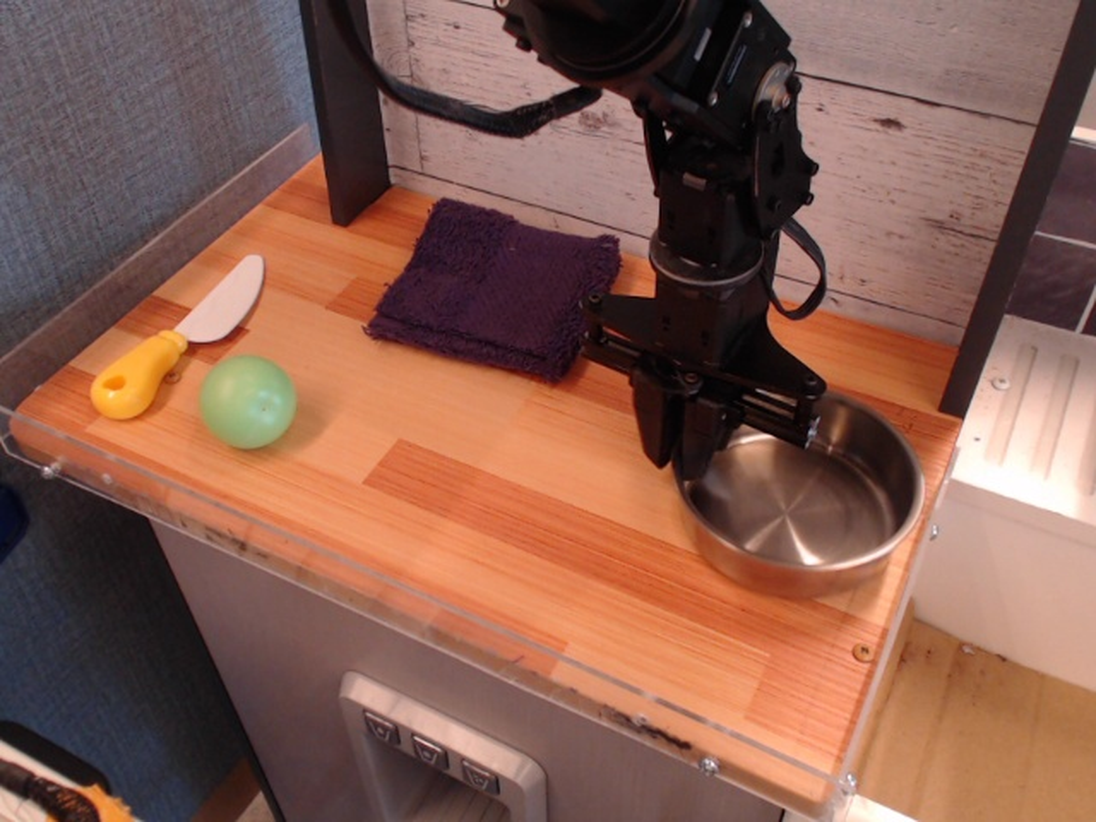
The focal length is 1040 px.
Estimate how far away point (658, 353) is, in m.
0.411
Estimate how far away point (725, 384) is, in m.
0.398
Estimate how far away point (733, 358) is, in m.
0.392
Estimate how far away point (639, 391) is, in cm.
41.6
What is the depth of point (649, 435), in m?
0.431
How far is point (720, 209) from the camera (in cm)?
33.8
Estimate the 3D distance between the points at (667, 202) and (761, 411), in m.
0.093
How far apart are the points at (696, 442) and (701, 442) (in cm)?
0.3
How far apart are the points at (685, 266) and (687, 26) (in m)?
0.123
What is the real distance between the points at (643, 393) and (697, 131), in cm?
12.7
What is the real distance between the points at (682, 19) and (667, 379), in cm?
18.6
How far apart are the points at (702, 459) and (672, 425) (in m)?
0.023
